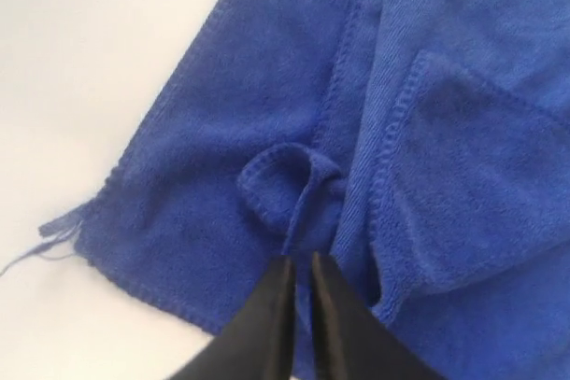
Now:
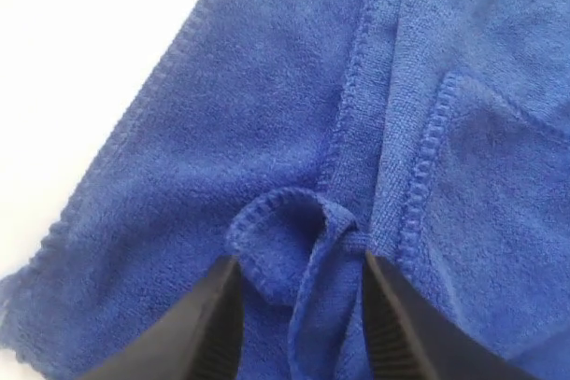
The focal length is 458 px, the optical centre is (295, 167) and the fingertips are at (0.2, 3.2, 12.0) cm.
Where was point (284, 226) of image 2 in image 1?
[282, 174]
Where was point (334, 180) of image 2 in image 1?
[324, 139]
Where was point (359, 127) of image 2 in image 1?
[346, 96]
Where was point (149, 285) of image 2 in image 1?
[182, 215]
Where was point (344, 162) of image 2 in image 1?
[333, 125]
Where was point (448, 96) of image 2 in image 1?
[418, 69]
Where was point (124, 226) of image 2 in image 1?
[164, 171]
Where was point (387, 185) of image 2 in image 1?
[363, 141]
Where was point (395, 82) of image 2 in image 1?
[376, 59]
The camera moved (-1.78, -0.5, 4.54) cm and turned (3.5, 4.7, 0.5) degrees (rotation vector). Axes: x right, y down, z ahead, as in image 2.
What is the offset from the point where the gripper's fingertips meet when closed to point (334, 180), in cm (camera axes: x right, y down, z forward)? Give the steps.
Match in image 1: (324, 139)
Lens distortion: small
Corrected for the turn = (324, 139) rotated by (-3.5, -4.7, -0.5) degrees = (286, 167)
Parallax in x = 286 - 334 = -48 px
Pixels from centre = 286 - 295 = -9 px
Depth = (focal length · move right - pixels from centre · move ahead) / parallax = (458 · (-1.78) - (-9) · 4.54) / (-48) = (-815.24 - (-40.86)) / (-48) = -774.38 / (-48) = 16.1 cm
Right of the camera = (x - centre x) · depth / focal length = (334 - 295) · 16.1 / 458 = 1.4 cm
Down from the camera = (y - centre y) · depth / focal length = (180 - 167) · 16.1 / 458 = 0.5 cm
Offset = (right, down, depth) - fingertips = (1.4, 0.5, 16.1) - (0.2, 3.2, 12.0) = (1.2, -2.7, 4.1) cm
Between the fingers? no
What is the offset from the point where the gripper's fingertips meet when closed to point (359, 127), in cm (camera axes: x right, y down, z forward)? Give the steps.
Match in image 1: (346, 96)
Lens distortion: small
Corrected for the turn = (346, 96) rotated by (-3.5, -4.7, -0.5) degrees = (307, 124)
Parallax in x = 307 - 359 = -52 px
Pixels from centre = 307 - 295 = 12 px
Depth = (focal length · move right - pixels from centre · move ahead) / parallax = (458 · (-1.78) - 12 · 4.54) / (-52) = (-815.24 - 54.48) / (-52) = -869.72 / (-52) = 16.7 cm
Right of the camera = (x - centre x) · depth / focal length = (359 - 295) · 16.7 / 458 = 2.3 cm
Down from the camera = (y - centre y) · depth / focal length = (127 - 167) · 16.7 / 458 = -1.5 cm
Offset = (right, down, depth) - fingertips = (2.3, -1.5, 16.7) - (0.2, 3.2, 12.0) = (2.1, -4.7, 4.7) cm
Between the fingers? no
